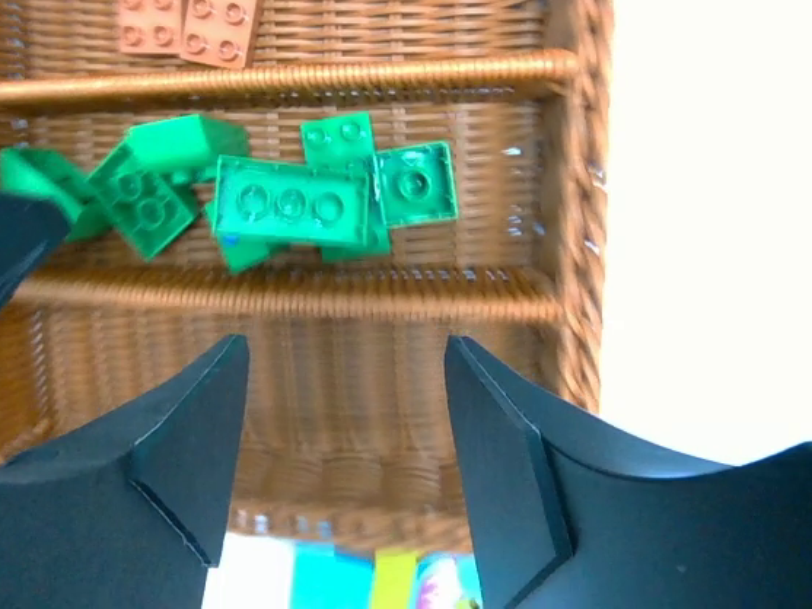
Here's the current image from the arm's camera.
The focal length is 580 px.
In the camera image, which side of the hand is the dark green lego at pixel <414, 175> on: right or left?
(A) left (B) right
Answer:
B
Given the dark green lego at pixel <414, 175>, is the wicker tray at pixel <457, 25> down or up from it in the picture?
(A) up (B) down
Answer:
A
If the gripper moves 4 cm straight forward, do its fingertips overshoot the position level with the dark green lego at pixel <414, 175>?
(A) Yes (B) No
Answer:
B
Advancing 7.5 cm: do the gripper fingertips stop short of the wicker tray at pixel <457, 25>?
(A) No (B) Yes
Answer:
B
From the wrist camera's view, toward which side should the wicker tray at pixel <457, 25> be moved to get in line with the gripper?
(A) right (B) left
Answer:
B
